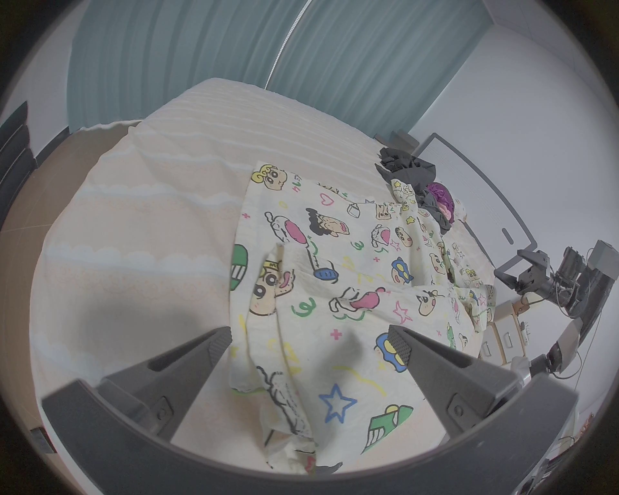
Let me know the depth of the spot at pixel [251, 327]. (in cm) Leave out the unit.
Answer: 9.7
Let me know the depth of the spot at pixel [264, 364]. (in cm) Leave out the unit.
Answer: 8.1
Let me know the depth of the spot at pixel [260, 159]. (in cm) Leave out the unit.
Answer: 23.3
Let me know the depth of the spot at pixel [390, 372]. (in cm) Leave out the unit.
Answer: 9.7
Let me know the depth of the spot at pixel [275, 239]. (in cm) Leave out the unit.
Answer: 15.2
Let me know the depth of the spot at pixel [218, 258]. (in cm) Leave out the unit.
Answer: 12.0
